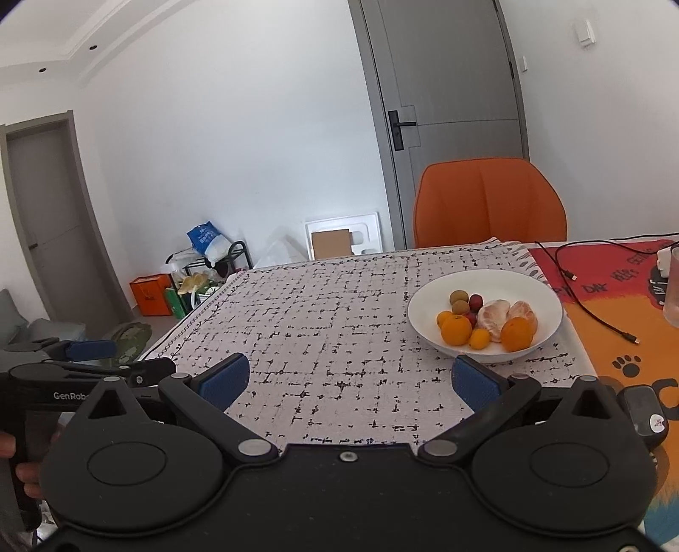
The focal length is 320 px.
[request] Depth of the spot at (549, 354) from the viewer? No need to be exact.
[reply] 0.31 m
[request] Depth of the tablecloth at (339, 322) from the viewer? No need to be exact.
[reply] 0.48 m
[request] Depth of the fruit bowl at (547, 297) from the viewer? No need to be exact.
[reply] 0.36 m
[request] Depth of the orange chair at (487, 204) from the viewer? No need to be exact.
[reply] 0.87 m
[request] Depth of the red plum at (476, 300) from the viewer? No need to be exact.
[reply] 0.41 m
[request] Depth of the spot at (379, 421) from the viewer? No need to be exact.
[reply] 0.29 m
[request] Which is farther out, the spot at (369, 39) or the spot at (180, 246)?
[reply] the spot at (180, 246)
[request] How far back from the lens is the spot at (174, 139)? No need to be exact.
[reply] 1.85 m
